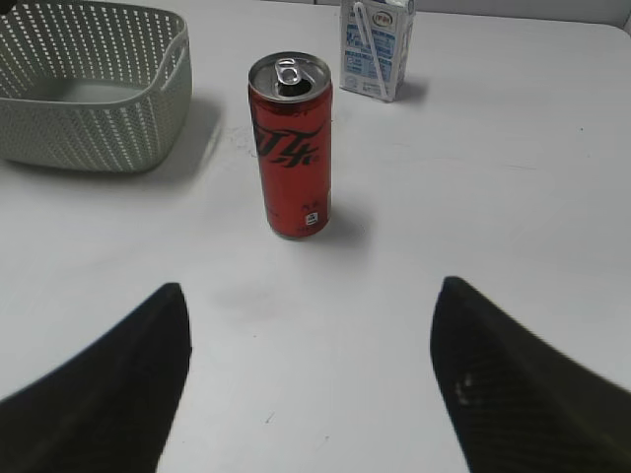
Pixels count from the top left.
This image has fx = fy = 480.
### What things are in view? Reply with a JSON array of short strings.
["red can", "grey basket", "drink carton with a straw", "white table", "dark gripper fingers"]

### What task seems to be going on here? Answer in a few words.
Reaching to pick something up

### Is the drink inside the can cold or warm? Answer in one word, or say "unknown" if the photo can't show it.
Unknown

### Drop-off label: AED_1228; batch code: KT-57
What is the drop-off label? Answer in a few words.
AED_1228

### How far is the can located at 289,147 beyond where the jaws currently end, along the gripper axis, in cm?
About 23.5cm.

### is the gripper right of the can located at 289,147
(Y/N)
Y.

